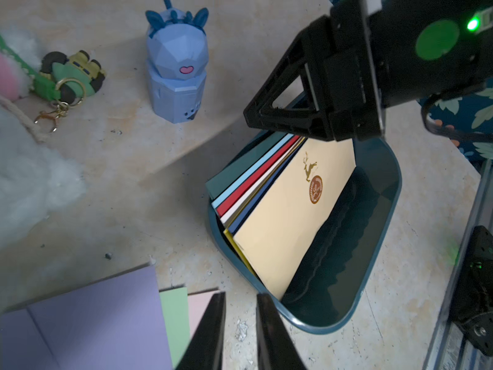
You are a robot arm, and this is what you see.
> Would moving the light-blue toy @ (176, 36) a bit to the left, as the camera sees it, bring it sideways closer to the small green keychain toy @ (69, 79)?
yes
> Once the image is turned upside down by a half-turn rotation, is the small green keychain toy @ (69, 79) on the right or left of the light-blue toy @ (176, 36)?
right
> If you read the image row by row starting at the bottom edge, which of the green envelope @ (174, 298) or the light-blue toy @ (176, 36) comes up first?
the green envelope
